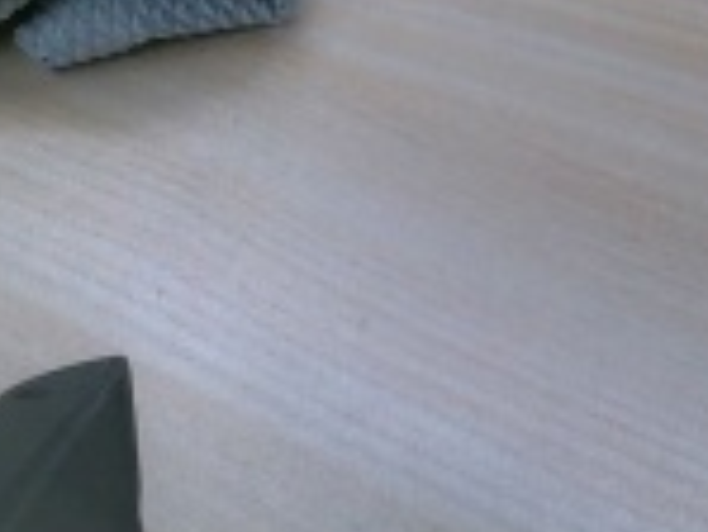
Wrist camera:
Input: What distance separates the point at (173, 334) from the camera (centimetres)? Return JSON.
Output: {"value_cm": 14.2}
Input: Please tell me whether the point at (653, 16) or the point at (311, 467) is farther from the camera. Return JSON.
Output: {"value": "point at (653, 16)"}
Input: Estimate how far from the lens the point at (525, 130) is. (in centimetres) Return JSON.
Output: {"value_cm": 14.9}
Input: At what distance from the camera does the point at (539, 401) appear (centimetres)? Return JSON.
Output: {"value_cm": 12.8}
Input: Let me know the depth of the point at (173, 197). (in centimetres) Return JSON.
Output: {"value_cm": 15.3}
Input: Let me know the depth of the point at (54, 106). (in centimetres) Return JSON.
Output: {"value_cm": 16.6}
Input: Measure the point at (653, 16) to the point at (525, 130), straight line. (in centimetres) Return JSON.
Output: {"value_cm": 2.8}
